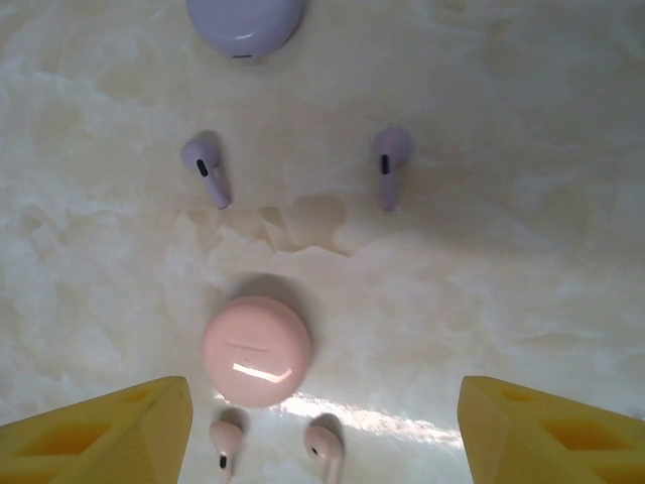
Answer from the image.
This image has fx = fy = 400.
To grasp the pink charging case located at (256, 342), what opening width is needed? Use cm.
4.9
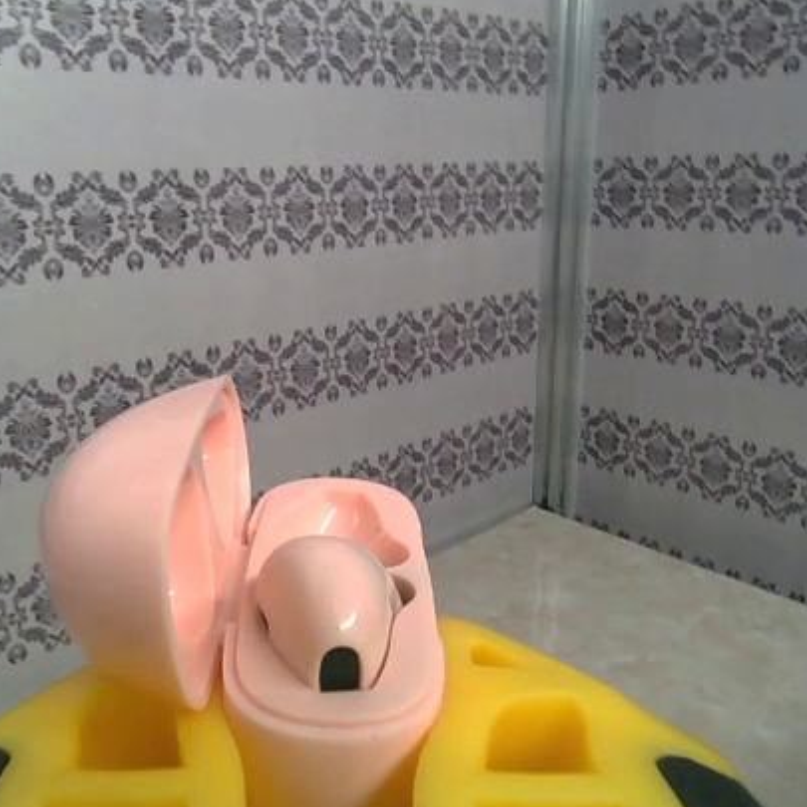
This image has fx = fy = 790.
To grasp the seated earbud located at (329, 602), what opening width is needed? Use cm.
1.3
